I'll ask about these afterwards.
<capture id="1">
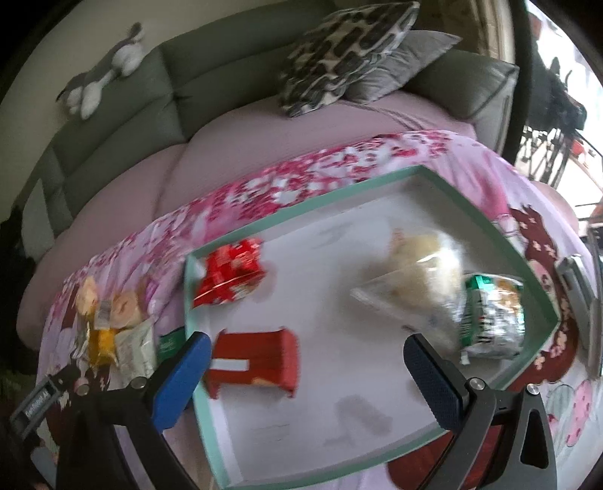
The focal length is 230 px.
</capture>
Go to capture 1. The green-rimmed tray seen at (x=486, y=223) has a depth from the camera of 17.3 centimetres.
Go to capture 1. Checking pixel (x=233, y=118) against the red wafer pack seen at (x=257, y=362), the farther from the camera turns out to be pixel (x=233, y=118).
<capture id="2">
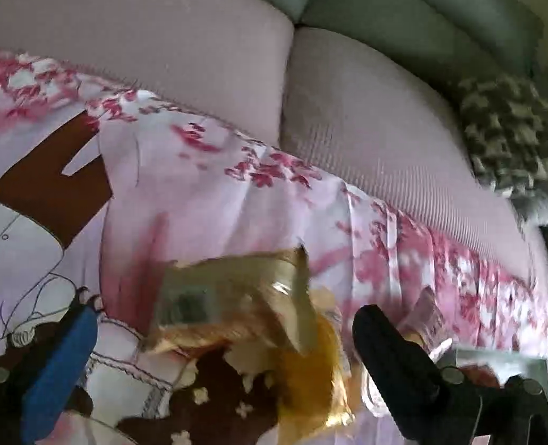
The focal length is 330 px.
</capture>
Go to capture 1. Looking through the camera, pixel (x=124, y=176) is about 65.4 centimetres away.
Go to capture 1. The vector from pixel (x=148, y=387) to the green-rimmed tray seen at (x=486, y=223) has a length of 27.3 centimetres.
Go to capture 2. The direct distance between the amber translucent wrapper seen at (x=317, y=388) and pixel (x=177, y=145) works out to 21.7 centimetres.
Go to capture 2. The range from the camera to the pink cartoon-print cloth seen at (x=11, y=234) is 15.7 centimetres.
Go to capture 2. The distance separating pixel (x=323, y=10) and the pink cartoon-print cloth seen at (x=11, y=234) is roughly 83.7 centimetres.
